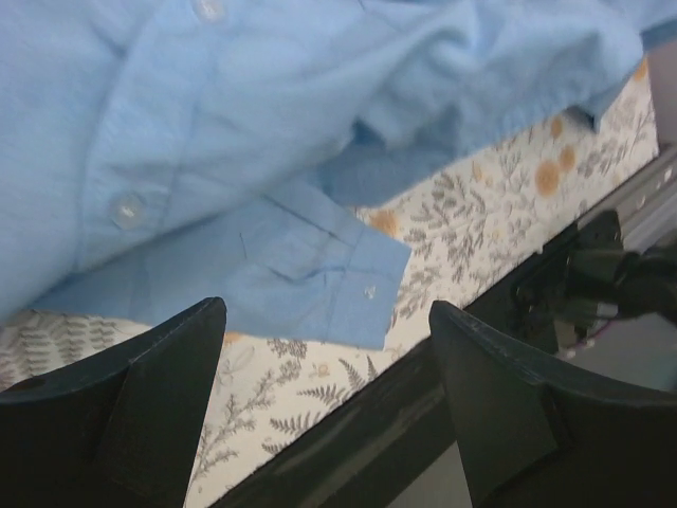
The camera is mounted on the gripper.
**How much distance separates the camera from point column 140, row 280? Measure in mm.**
approximately 262 mm

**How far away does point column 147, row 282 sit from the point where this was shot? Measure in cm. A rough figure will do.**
approximately 26 cm

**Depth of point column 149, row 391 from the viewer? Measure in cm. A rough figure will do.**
approximately 9 cm

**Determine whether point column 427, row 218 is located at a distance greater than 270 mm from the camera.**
yes

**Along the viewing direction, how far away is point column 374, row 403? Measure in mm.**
approximately 366 mm

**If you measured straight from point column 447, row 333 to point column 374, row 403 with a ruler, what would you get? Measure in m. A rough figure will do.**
approximately 0.26 m

